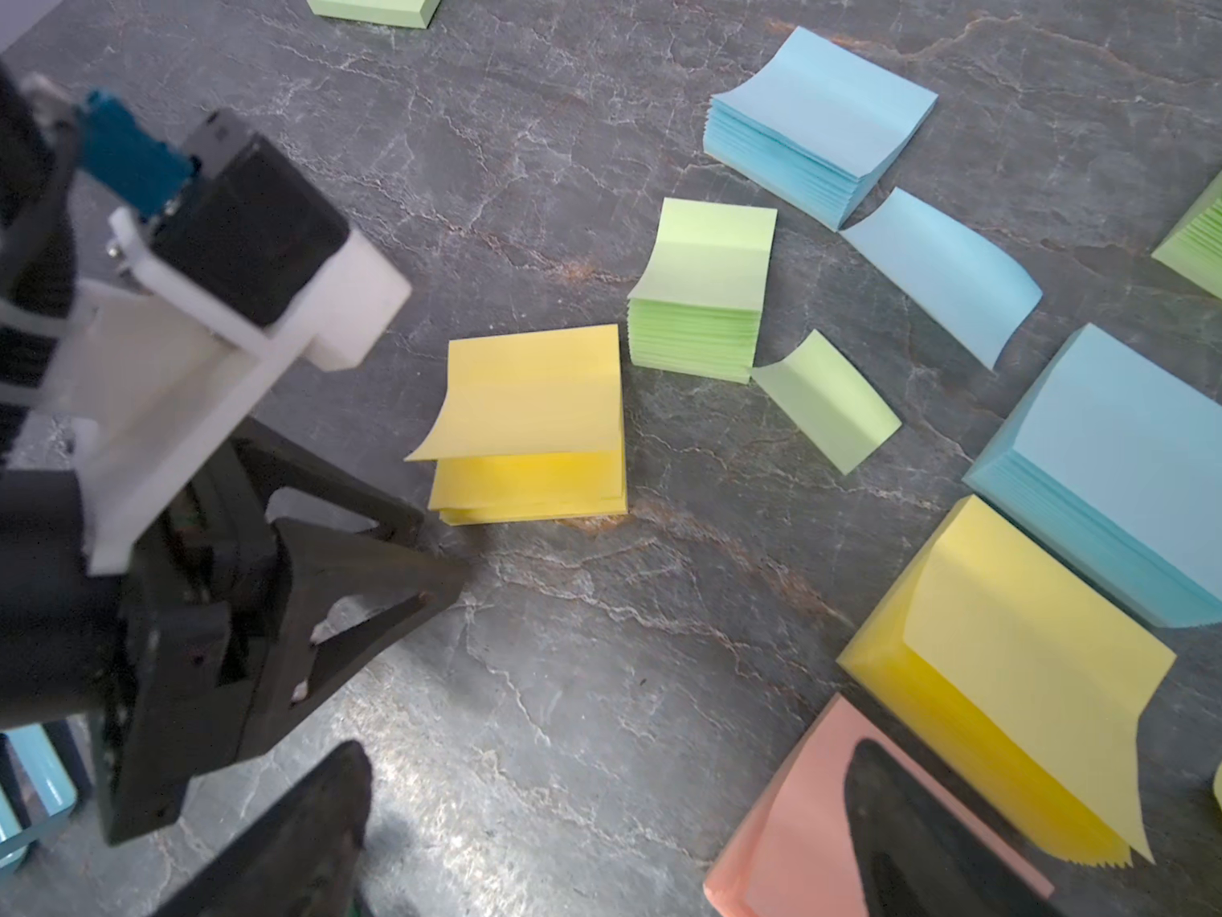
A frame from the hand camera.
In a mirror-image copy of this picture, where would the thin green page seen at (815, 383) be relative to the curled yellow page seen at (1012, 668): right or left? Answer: right
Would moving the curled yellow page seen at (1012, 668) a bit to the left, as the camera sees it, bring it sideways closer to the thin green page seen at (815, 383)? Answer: yes
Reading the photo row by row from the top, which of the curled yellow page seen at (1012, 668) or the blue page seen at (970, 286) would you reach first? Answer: the blue page
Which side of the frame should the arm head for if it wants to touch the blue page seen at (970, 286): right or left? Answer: right
